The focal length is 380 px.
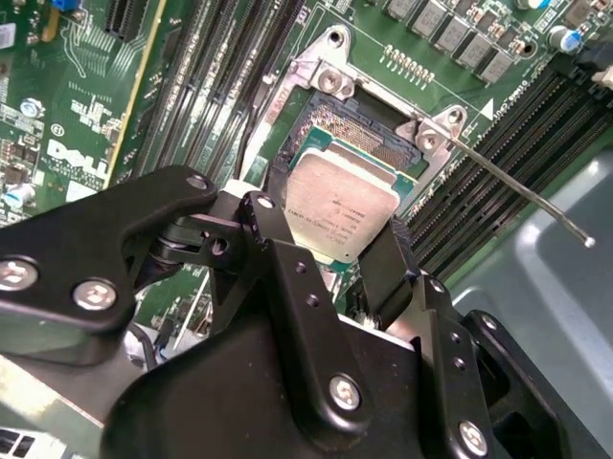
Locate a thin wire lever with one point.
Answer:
(527,196)

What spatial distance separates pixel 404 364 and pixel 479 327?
0.123 ft

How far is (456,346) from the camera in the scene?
93 mm

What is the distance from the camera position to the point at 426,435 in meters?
0.071

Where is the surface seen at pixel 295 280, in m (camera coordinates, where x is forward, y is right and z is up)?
(0.084, -0.002, -0.012)

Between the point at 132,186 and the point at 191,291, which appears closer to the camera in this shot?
the point at 132,186

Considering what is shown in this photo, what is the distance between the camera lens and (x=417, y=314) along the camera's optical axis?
11.0 centimetres

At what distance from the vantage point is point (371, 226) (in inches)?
5.96

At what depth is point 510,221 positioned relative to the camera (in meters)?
0.177

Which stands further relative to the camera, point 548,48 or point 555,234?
point 555,234

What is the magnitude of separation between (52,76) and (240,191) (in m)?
0.091

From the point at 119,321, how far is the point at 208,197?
0.051 metres

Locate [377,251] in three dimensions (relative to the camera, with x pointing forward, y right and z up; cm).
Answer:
(15.0, 2.9, -1.0)

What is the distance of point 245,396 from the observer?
62 millimetres

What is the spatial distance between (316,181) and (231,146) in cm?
4.2

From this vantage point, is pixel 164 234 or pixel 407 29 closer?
pixel 164 234

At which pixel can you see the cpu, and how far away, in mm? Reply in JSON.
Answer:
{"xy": [340, 211], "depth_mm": 147}

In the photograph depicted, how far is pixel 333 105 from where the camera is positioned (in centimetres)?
14.6

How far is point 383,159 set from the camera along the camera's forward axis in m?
0.159
